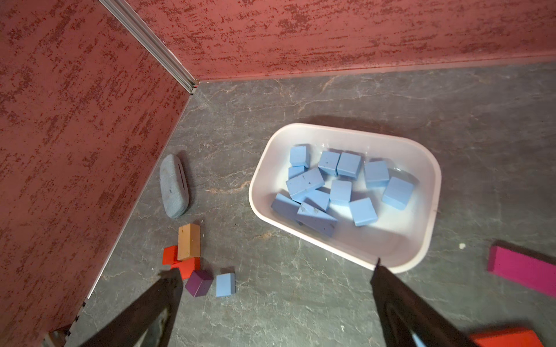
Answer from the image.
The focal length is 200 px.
Query: Suppose a straight sweep across the picture passes the blue block at (363,214) and then the plain wooden block at (190,232). Does it end on the left or right side?
Result: Left
Query: Would moving the gripper leftward in the image take it from the blue block at (363,214) toward the plain wooden block at (190,232)?
Result: Yes
Query: Is the pale lilac-blue block at (348,166) inside a full-height crop that spans from the image's left edge to the gripper?
Result: No
Query: In a list sorted by increasing x-coordinate, would an object exactly at the image centre come before or after the white tub at (396,239)?
Result: Before
